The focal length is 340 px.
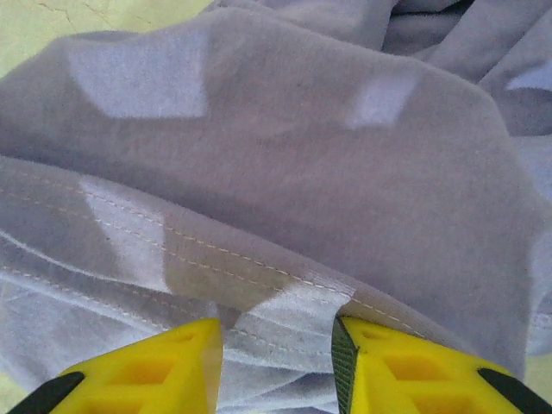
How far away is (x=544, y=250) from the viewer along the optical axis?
9.3cm

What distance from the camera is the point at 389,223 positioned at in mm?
90

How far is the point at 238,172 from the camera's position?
3.70 inches

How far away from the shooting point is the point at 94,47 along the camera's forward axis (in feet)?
0.294

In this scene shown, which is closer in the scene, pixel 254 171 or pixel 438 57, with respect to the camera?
pixel 254 171

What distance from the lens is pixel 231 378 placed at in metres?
0.107

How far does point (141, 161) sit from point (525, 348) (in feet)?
0.397

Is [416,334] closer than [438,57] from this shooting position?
Yes

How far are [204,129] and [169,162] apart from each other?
0.045 ft

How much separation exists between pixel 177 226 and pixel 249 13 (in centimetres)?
5.9

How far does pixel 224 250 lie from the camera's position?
0.282ft

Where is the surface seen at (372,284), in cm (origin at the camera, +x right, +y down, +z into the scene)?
(2.7, 2.0, 8.9)

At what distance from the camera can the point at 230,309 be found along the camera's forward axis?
0.095 metres

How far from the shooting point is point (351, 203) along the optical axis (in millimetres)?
91

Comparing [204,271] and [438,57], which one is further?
[438,57]

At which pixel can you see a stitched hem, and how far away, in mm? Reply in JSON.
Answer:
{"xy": [259, 267], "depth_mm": 86}

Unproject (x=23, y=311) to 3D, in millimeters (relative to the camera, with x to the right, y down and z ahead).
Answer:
(-107, 45, 145)

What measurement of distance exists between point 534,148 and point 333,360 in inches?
4.38
